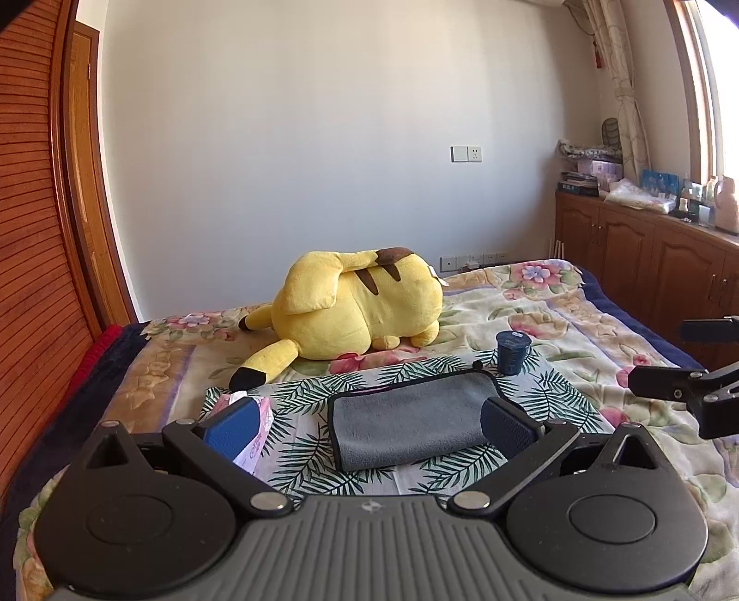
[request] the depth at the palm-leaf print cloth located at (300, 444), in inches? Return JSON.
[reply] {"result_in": 18.9}
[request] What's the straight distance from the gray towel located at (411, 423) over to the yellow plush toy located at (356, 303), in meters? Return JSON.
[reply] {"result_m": 0.303}
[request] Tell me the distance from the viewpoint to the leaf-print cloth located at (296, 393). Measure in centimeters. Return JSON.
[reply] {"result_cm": 59.4}
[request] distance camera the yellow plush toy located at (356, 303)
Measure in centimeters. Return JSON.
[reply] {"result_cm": 71.2}
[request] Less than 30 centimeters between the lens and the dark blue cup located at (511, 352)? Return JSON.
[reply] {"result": false}
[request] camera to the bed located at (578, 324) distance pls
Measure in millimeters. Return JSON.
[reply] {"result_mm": 762}
